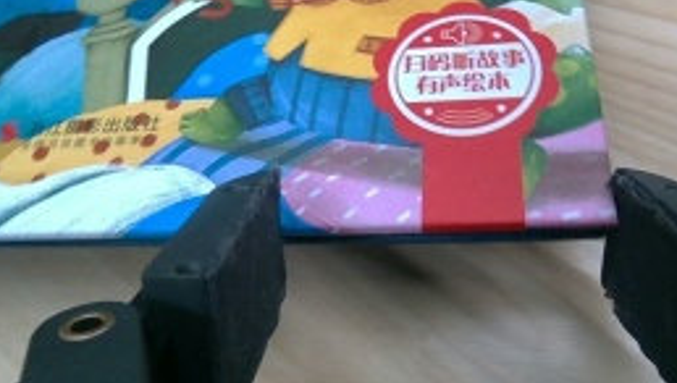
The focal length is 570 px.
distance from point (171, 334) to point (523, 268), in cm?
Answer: Best guess: 7.8 cm.
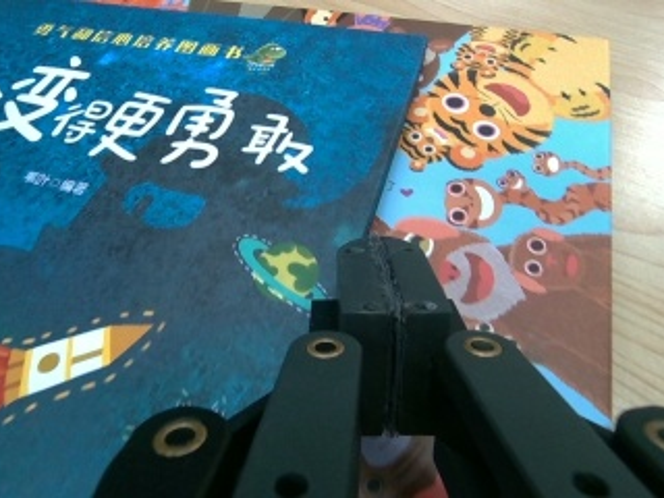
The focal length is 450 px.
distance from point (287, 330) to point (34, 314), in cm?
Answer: Best guess: 5.7 cm.
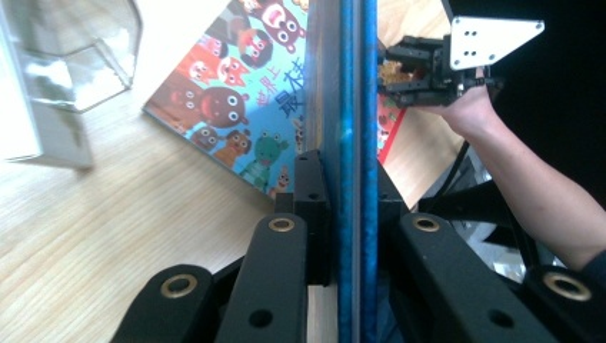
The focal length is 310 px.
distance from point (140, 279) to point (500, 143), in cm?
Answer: Best guess: 44.1 cm.
